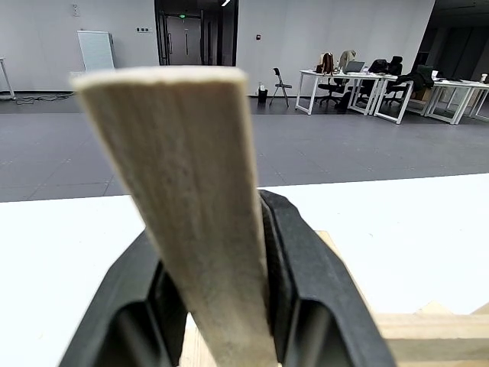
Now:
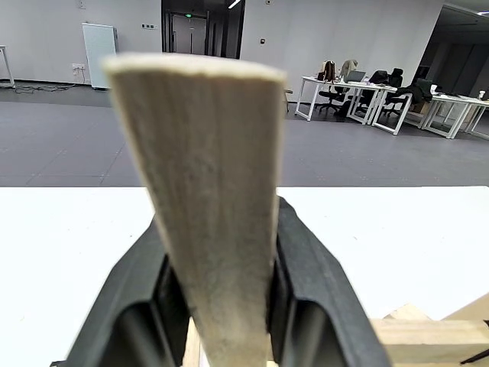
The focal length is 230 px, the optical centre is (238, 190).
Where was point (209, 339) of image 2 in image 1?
on the gripper
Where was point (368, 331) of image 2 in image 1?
on the gripper
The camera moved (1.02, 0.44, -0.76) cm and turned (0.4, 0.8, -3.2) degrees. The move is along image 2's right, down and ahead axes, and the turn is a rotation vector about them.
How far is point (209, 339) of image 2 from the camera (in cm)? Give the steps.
Match in image 1: it moves with the camera, so can't triangulate
Depth ≈ 7.6 cm
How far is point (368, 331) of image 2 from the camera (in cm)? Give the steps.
Match in image 1: it moves with the camera, so can't triangulate
Depth ≈ 5.3 cm
